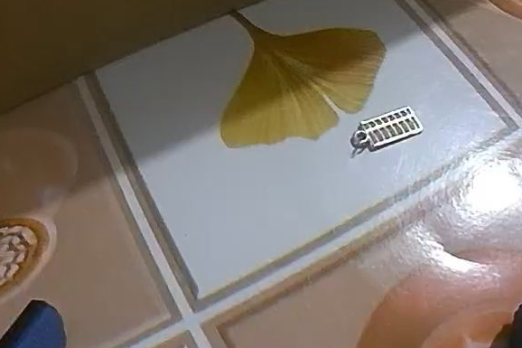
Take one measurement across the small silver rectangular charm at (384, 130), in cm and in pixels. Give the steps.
Real size ≈ 1.9 cm
Edges: (349, 142), (419, 119)
Apparent size = √((419 - 349)² + (142 - 119)²) = 74 px
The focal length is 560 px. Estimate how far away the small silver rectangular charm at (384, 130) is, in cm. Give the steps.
Depth = focal length · real size / apparent size = 560 · 1.9 / 74 = 14.4 cm
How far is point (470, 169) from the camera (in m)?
0.133
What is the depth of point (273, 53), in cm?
15.1
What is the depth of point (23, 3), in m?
0.111
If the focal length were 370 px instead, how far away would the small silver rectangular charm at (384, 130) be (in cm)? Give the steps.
Depth = focal length · real size / apparent size = 370 · 1.9 / 74 = 9.5 cm
